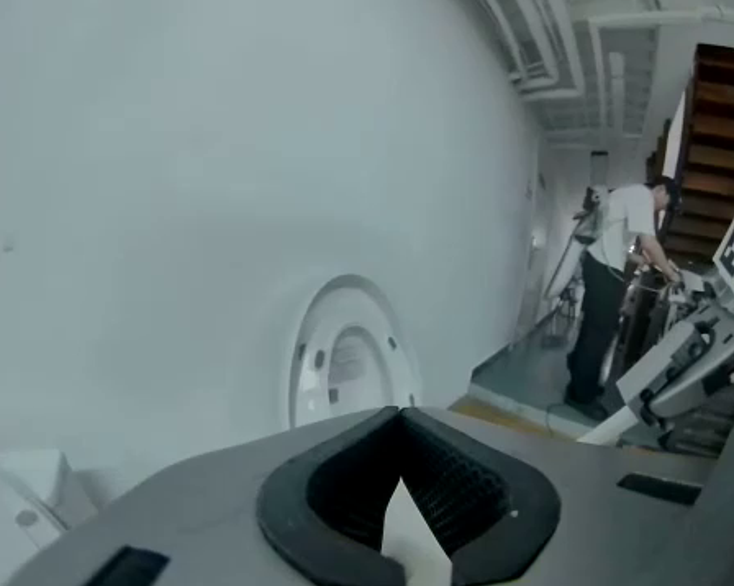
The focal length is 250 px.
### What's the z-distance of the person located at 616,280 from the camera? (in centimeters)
100.2

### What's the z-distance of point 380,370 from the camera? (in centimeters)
71.2

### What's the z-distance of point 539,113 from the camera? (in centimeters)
179.9

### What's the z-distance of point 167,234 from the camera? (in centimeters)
42.3

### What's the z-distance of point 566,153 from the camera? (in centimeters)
217.7

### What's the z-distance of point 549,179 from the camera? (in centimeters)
226.6

